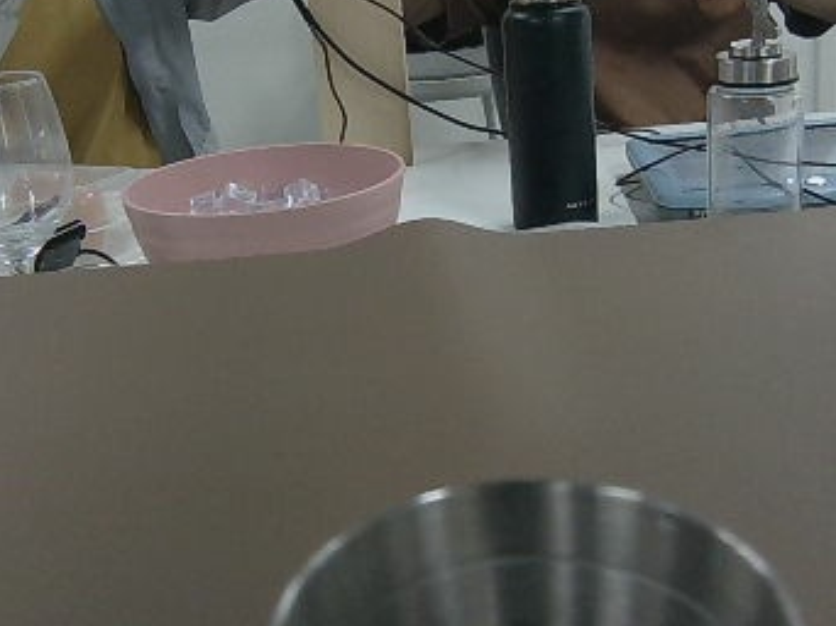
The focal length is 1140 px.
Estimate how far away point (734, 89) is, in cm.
71.1
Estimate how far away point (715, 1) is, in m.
1.545
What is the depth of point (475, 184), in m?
1.109
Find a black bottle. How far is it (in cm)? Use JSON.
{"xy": [548, 28], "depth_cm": 87.5}
